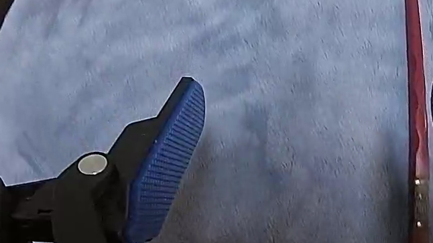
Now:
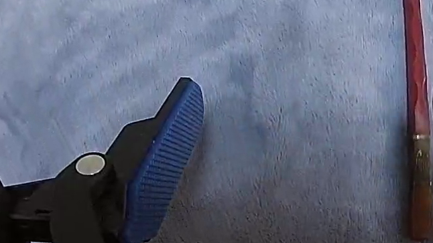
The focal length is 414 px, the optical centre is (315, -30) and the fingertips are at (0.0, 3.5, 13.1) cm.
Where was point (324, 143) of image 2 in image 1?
[333, 186]
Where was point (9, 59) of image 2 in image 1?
[27, 98]
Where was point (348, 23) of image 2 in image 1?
[355, 75]
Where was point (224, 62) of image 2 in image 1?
[239, 111]
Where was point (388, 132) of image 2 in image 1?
[391, 177]
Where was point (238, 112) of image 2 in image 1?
[253, 157]
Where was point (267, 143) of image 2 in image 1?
[279, 186]
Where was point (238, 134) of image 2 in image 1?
[252, 178]
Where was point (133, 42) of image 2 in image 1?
[151, 88]
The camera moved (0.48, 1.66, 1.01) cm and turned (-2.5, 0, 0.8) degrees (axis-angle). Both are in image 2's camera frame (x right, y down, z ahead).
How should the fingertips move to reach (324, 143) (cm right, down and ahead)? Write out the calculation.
Same point in image 1: (333, 186)
Lens distortion: too large to triangulate
Estimated depth ≈ 14.3 cm
Right of the camera ≈ 0.4 cm
Down from the camera ≈ 6.4 cm
Offset = (right, down, depth) − fingertips = (0.4, 6.4, 14.3) − (0.0, 3.5, 13.1) = (0.4, 2.9, 1.2) cm
If I closed now, would that point be between the fingertips? no
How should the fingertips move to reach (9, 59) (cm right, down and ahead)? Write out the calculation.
Same point in image 1: (27, 98)
Lens distortion: too large to triangulate
Estimated depth ≈ 16.0 cm
Right of the camera ≈ -15.1 cm
Down from the camera ≈ 4.4 cm
Offset = (right, down, depth) − fingertips = (-15.1, 4.4, 16.0) − (0.0, 3.5, 13.1) = (-15.1, 0.9, 2.9) cm
If I closed now, would that point be between the fingertips? no
